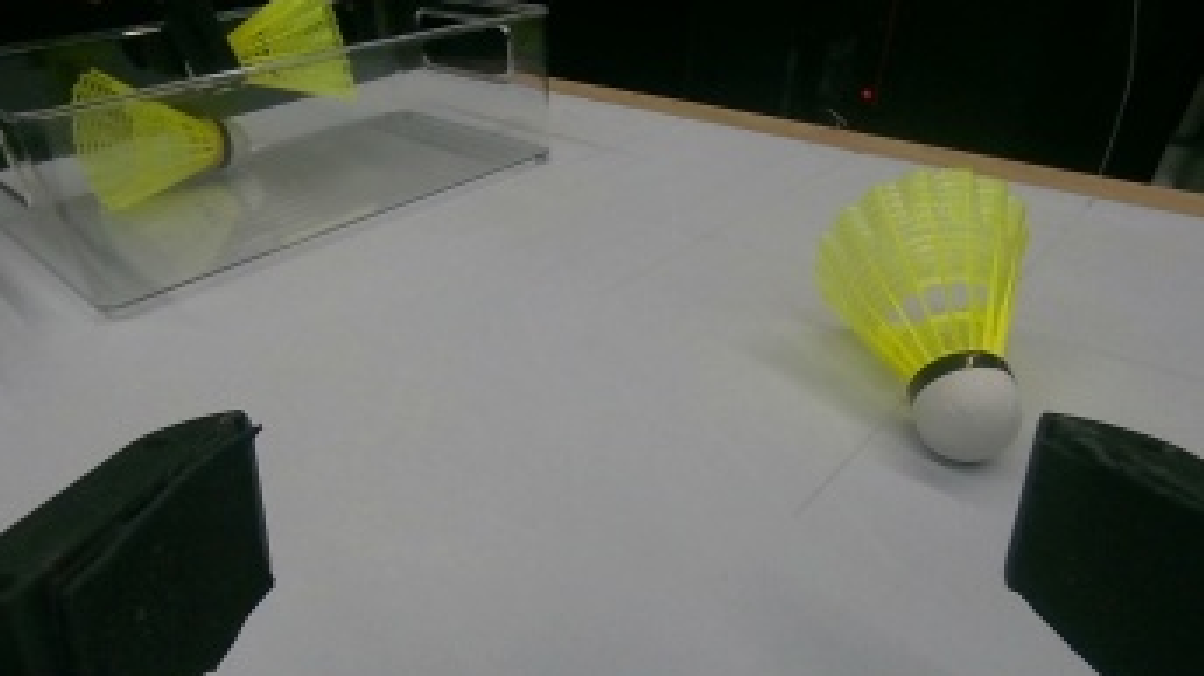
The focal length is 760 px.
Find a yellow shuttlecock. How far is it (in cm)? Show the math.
Pixel: (925, 243)
Edges: (833, 310), (1008, 317)
Size in the image = √((1008 - 833)² + (317 - 310)²) = 175 px
Actual size ≈ 5.1 cm
Distance = focal length × actual size / size in the image = 760 × 5.1 / 175 = 22.1 cm
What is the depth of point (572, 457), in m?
0.219
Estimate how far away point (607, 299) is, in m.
0.295
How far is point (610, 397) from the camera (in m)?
0.243
